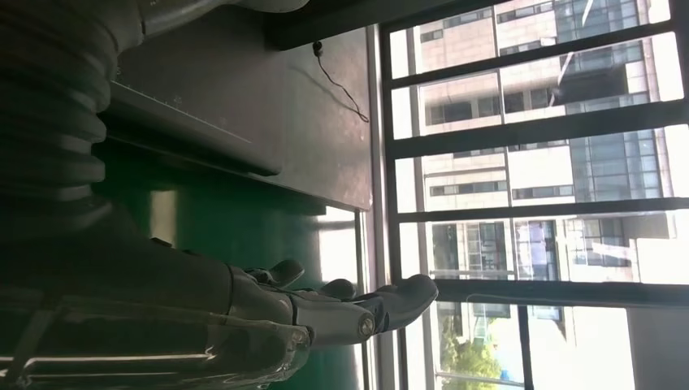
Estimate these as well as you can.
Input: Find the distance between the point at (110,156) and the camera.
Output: approximately 11.0 inches
